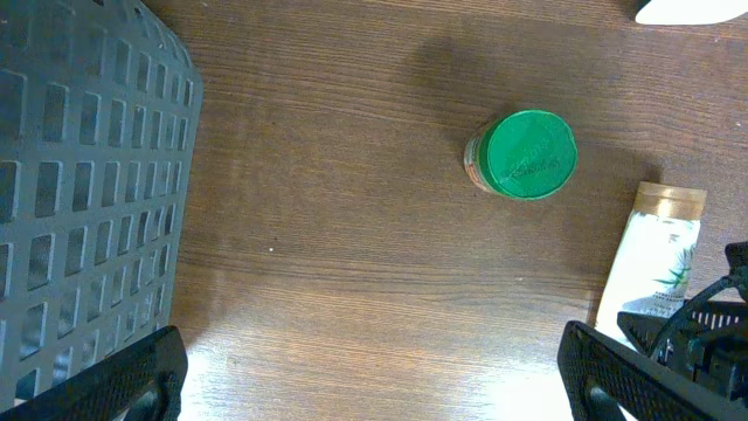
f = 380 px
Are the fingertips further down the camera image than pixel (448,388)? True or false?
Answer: false
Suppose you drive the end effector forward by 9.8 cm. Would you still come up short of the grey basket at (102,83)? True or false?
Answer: true
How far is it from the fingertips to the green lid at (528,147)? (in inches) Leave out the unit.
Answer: 9.0
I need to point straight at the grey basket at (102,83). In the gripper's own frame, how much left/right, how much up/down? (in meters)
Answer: 0.152 to the left; 0.044 up
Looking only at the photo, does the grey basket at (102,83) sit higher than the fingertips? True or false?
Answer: true
